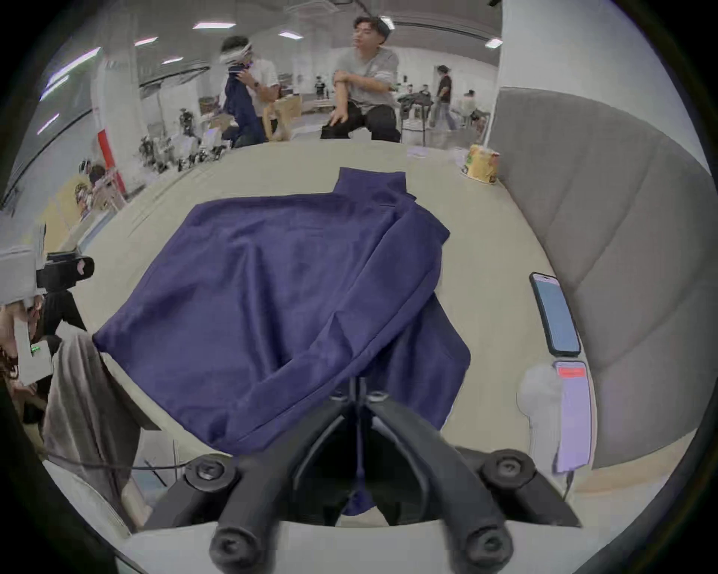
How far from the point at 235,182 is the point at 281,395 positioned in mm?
655

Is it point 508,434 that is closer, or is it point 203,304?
point 508,434

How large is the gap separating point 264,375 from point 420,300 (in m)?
0.21

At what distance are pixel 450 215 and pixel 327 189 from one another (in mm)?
290

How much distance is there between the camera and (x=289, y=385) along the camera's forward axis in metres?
0.20

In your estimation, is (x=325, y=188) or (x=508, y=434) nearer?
(x=508, y=434)

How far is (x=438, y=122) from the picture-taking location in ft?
14.30

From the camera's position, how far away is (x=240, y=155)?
0.79 metres

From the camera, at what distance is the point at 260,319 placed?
0.25m

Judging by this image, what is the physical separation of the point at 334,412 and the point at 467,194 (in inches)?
23.25

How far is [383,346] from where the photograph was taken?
22.2 centimetres

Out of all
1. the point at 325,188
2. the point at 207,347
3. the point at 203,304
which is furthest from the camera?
the point at 325,188

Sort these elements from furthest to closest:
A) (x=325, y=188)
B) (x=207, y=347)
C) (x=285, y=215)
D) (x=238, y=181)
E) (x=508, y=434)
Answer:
(x=238, y=181), (x=325, y=188), (x=285, y=215), (x=207, y=347), (x=508, y=434)

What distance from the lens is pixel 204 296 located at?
10.84 inches

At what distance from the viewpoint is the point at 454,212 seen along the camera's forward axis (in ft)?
1.39

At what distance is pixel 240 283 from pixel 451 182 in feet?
1.93

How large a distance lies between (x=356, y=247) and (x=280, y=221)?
169 mm

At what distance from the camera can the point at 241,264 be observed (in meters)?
0.31

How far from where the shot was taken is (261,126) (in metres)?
1.03

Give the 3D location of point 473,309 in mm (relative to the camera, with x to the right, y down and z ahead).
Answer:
(159, 31, 268)

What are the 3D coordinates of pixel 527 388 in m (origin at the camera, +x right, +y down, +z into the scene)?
(0.204, 0.123, 0.186)

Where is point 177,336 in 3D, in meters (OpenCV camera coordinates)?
(-0.270, 0.072, 0.235)

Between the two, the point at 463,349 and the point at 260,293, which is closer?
the point at 463,349
